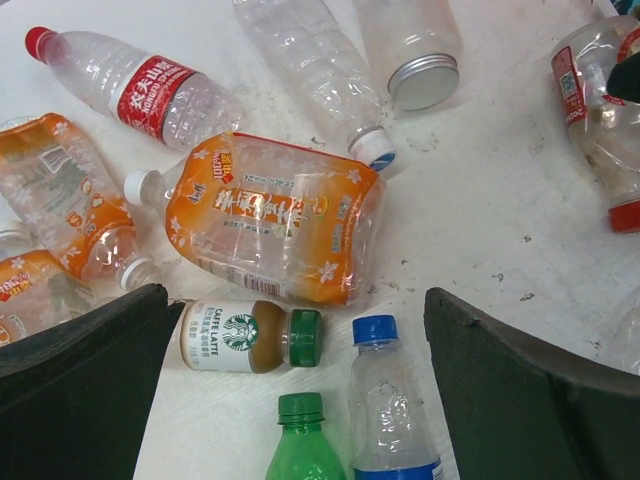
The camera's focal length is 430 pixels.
[INFO] the point at [470, 167] camera depth: 0.352 meters
[INFO] estimated depth of the point at [490, 374]: 0.094 meters
[INFO] the point at [20, 196] distance from viewpoint: 0.357 meters
[INFO] the point at [406, 365] depth estimate: 0.314 meters
[INFO] the point at [404, 173] camera depth: 0.359 meters
[INFO] the point at [494, 127] z-depth: 0.359 meters
[INFO] camera range to the point at [338, 408]: 0.315 meters
[INFO] estimated 3D distance, the point at [494, 127] to the point at [470, 167]: 0.041 meters
